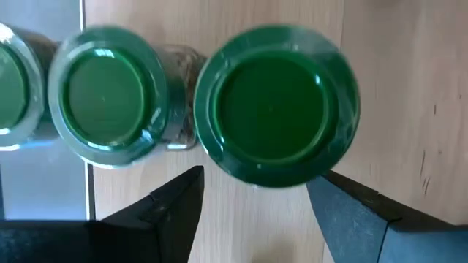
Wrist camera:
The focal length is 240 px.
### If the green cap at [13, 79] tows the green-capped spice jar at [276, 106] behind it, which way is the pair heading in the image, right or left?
left

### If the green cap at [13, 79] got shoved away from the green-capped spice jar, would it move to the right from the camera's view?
no

